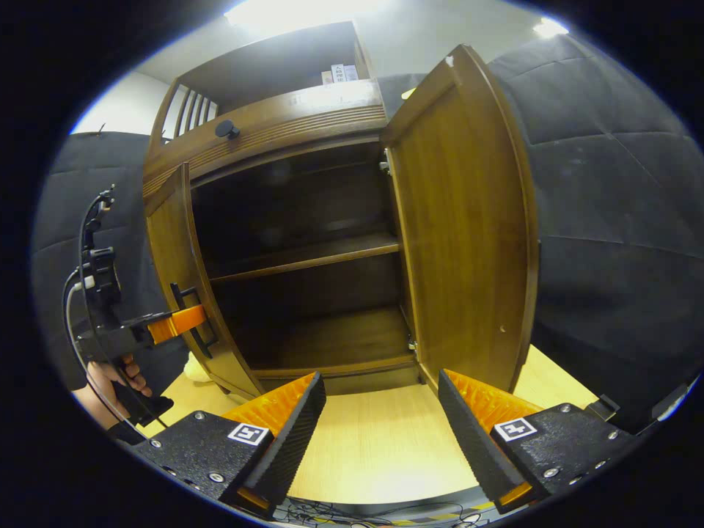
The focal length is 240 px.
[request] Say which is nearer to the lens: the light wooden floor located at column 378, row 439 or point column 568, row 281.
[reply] light wooden floor located at column 378, row 439
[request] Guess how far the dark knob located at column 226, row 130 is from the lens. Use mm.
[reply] 307
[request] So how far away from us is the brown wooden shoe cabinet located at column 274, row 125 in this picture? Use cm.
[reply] 33.4
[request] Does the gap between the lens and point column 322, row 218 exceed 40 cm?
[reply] yes
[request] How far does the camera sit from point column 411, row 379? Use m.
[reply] 0.484
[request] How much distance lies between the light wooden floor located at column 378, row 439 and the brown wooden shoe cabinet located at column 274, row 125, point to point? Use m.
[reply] 0.690
